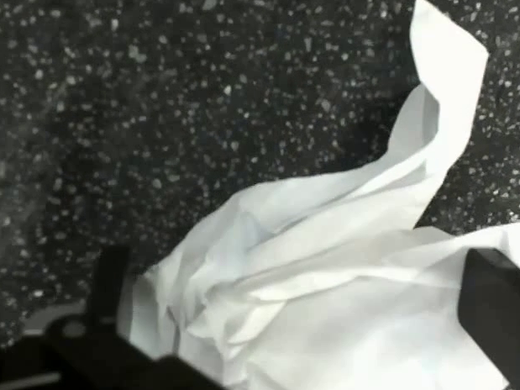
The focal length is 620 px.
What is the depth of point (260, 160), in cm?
17.9
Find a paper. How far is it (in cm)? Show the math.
Position in the image: (301, 294)
Opposite edges: (292, 178), (502, 387)
Span in pixels = √((502 − 292)² + (387 − 178)²) = 296 px
Actual span ≈ 8.0 cm
Depth = focal length × actual span ÷ span in pixels = 620 × 8.0 ÷ 296 = 16.8 cm
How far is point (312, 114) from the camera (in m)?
0.177
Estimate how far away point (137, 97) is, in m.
0.160
